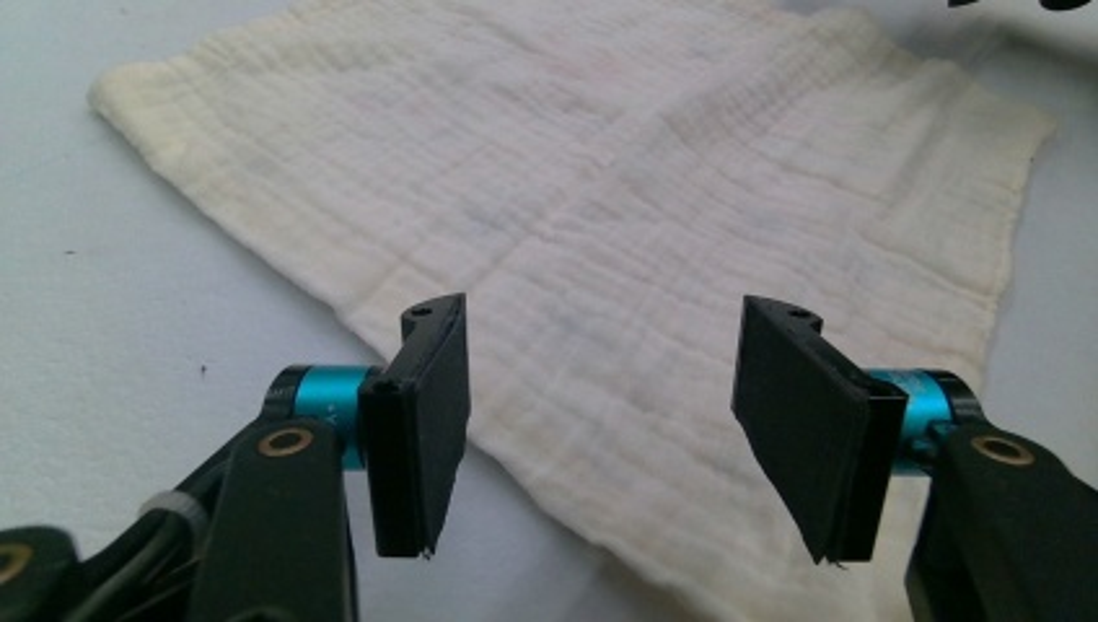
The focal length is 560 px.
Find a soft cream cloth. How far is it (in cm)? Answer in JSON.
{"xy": [612, 161], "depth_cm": 20.7}
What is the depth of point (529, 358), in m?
0.152
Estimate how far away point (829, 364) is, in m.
0.078
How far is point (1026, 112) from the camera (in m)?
0.268
